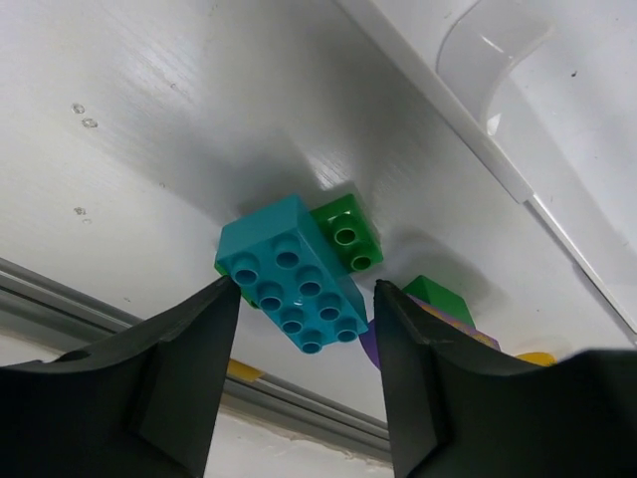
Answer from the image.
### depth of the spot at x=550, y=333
221 mm.

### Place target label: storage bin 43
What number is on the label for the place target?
Storage bin 43

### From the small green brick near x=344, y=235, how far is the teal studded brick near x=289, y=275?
29 mm.

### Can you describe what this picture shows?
A black two-fingered gripper is positioned over a few colourful studded toy bricks on a pale surface, with a clear or white plastic item at the upper right.

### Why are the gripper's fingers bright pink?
They aren't pink; they're black.

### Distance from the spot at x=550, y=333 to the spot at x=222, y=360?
189 mm.

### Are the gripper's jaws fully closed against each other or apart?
The gripper's jaws are apart, with a gap between them.

